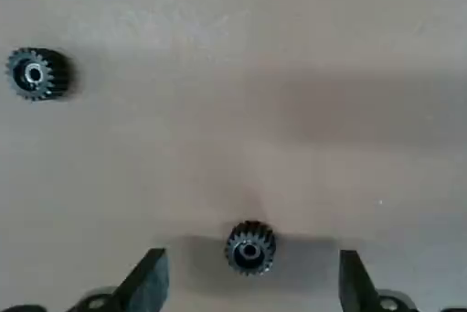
- relative position of the small gear at (250, 245) wrt fingertips in gripper coords
- left by 0.002 meters, then up by 0.007 meters, then back by 0.000 meters
